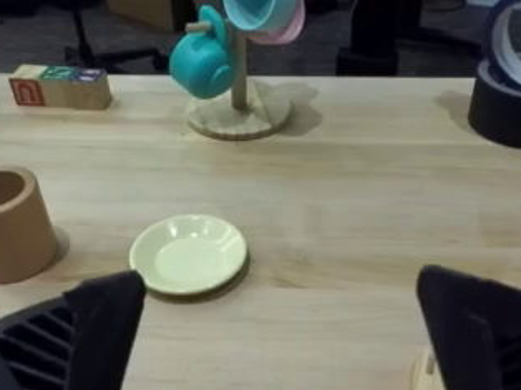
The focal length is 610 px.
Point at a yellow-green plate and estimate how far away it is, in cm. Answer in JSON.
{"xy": [189, 251], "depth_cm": 42.3}
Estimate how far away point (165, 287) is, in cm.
38.8
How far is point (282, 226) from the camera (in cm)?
45.0
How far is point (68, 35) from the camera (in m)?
2.932
